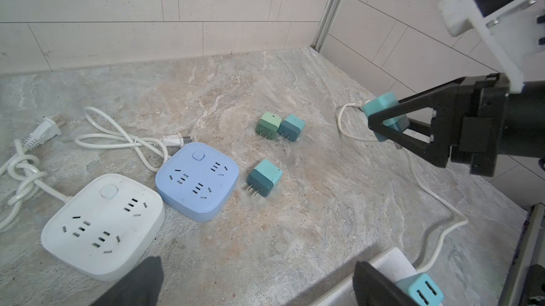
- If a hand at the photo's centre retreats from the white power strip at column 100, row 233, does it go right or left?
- right
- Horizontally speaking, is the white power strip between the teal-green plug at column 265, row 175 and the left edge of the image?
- yes
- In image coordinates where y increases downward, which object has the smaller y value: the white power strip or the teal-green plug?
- the teal-green plug
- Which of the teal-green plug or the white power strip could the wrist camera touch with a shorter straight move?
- the white power strip
